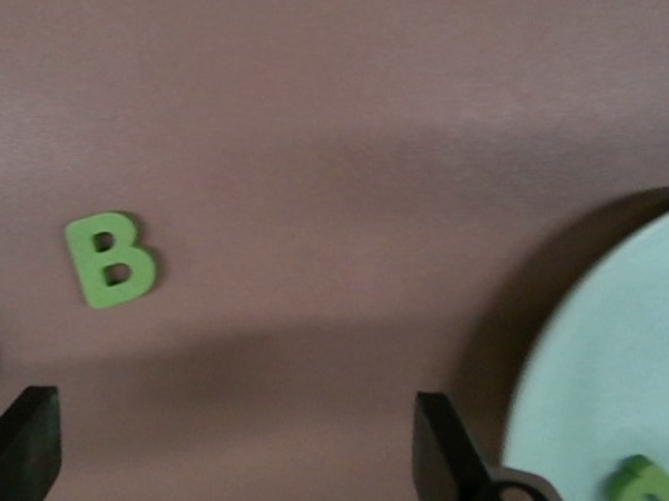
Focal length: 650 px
Which is more near to the fingers, the small green letter seen at column 100, row 241 or the green plate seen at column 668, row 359?
small green letter
